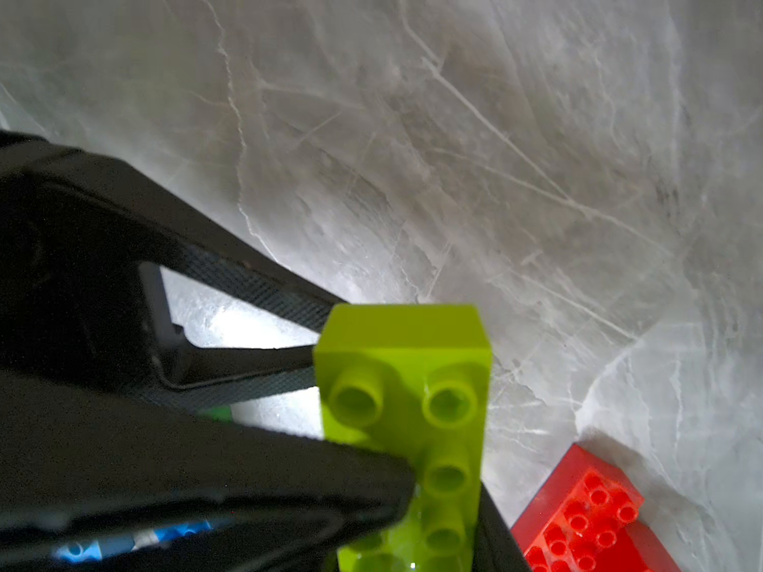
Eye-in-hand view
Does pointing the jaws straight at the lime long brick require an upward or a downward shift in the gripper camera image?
up
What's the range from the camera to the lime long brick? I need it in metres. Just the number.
0.06
